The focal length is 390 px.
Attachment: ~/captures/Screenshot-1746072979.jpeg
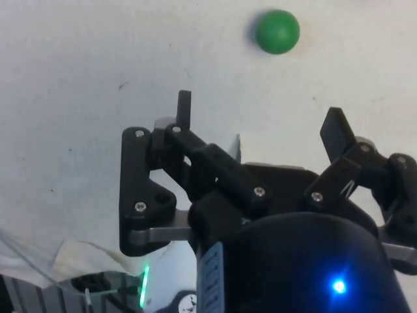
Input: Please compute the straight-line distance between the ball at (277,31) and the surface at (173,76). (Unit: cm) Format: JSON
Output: {"result_cm": 13}
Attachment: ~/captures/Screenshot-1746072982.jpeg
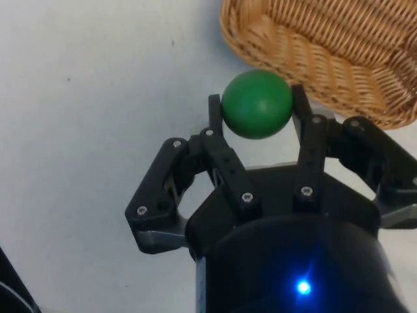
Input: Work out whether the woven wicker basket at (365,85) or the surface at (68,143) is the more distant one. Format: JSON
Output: {"result": "surface at (68,143)"}
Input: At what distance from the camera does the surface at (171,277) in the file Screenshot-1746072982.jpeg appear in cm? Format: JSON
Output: {"result_cm": 58}
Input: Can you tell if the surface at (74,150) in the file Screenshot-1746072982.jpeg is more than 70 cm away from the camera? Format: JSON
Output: {"result": false}
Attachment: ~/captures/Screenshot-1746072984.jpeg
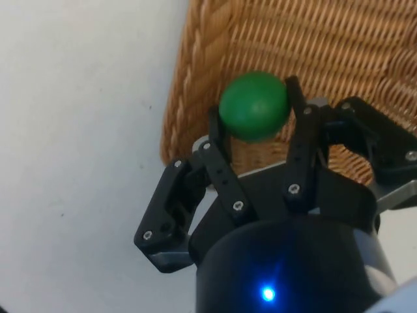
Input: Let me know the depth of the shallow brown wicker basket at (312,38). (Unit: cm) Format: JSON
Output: {"result_cm": 30}
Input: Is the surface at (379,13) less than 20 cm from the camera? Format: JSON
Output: {"result": false}
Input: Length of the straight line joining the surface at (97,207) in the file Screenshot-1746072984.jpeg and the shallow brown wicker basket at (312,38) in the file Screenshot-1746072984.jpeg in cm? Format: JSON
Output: {"result_cm": 27}
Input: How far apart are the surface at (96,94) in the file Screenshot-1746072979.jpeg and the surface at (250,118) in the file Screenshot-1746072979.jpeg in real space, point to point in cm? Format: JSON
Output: {"result_cm": 19}
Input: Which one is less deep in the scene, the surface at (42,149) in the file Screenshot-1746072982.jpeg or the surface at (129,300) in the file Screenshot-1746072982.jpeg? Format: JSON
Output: {"result": "surface at (42,149) in the file Screenshot-1746072982.jpeg"}
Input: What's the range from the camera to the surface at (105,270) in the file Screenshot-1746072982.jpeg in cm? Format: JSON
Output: {"result_cm": 57}
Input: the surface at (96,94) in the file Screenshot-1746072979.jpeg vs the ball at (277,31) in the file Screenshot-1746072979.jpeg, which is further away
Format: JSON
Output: {"result": "surface at (96,94) in the file Screenshot-1746072979.jpeg"}
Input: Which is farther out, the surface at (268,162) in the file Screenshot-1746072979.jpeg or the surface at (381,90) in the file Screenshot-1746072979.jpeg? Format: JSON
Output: {"result": "surface at (268,162) in the file Screenshot-1746072979.jpeg"}
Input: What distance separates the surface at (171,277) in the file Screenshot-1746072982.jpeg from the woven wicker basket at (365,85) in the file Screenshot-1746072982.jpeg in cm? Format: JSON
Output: {"result_cm": 38}
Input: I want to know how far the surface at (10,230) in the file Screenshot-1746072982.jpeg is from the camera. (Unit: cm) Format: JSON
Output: {"result_cm": 53}
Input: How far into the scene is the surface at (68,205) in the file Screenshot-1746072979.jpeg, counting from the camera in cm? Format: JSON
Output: {"result_cm": 60}
